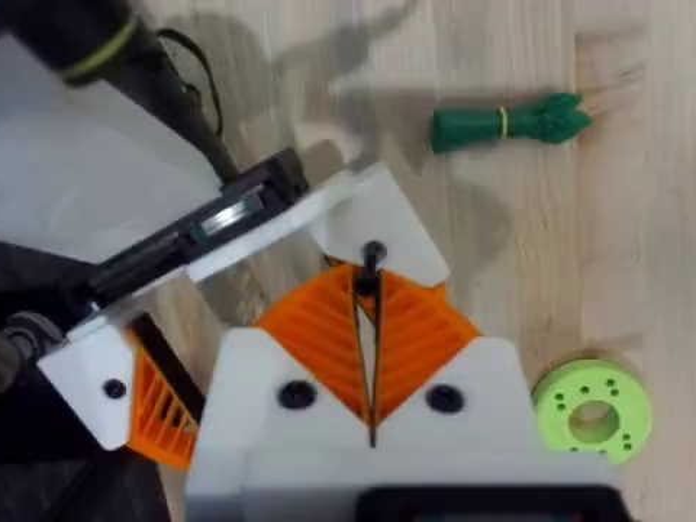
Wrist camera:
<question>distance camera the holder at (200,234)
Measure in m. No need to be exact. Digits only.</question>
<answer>0.20</answer>
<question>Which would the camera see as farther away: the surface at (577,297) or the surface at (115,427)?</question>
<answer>surface at (577,297)</answer>
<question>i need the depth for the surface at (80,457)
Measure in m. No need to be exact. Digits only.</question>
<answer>1.57</answer>
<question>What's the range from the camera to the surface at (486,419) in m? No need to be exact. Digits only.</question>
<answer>0.12</answer>
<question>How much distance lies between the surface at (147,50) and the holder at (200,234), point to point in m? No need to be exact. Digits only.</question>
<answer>0.07</answer>
